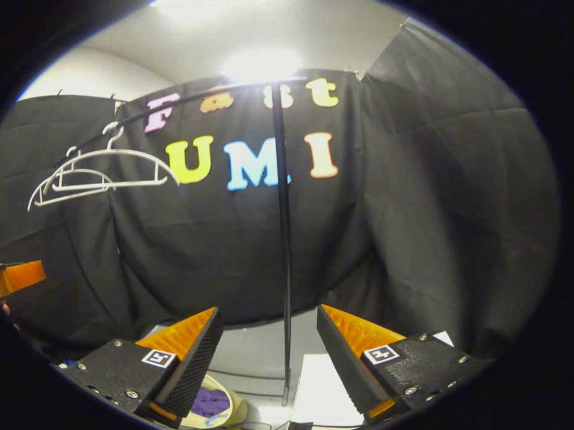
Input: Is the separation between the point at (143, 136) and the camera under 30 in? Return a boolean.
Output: false
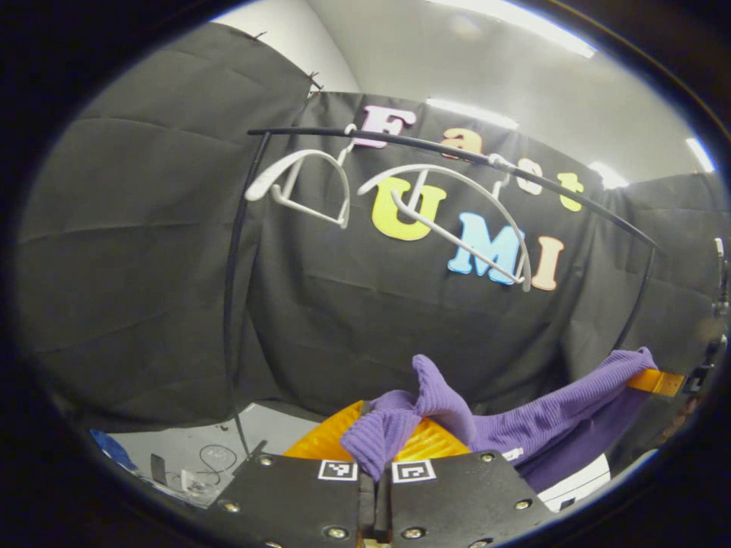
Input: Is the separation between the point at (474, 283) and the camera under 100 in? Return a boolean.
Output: true
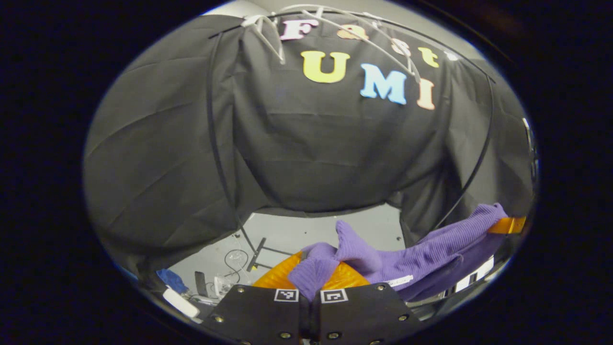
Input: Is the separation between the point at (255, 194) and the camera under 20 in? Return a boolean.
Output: false
